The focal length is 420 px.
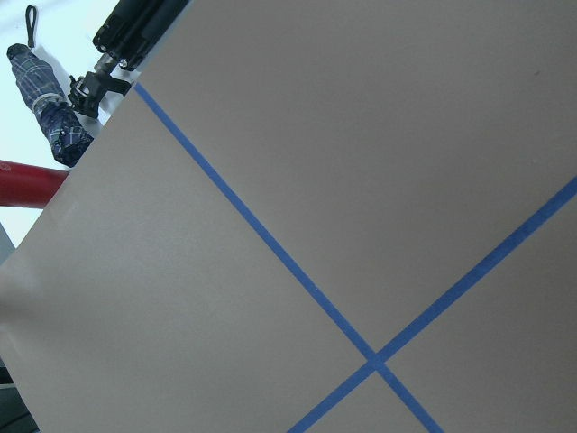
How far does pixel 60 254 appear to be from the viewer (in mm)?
522

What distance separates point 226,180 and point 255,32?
15.3cm

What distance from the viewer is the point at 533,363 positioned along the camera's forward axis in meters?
0.322

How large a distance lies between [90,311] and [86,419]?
0.418ft

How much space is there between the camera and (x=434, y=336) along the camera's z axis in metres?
0.350

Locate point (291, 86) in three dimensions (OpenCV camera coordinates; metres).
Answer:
(0.003, -0.129, 0.408)

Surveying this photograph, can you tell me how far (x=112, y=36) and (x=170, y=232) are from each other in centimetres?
30.8

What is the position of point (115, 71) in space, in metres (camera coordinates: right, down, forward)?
(-0.252, -0.214, 0.610)

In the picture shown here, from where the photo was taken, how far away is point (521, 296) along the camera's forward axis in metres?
0.327

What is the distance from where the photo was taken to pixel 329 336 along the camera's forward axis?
0.385 m

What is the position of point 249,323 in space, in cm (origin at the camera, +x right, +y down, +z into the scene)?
(-3.9, 10.4, 41.8)

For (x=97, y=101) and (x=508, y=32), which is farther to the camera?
(x=97, y=101)

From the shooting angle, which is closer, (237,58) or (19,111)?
(237,58)

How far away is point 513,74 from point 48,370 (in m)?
0.600

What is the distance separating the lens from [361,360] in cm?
37.3

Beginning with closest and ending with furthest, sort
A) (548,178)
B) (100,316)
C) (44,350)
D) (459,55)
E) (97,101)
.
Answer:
(548,178), (459,55), (100,316), (44,350), (97,101)

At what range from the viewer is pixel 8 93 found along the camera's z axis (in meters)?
0.692

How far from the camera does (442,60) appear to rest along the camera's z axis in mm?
355

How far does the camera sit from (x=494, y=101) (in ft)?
1.110

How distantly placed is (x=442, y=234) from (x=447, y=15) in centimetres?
18.6

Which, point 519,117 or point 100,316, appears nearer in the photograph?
point 519,117

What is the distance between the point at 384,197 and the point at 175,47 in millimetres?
286

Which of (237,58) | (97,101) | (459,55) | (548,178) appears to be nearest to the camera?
(548,178)
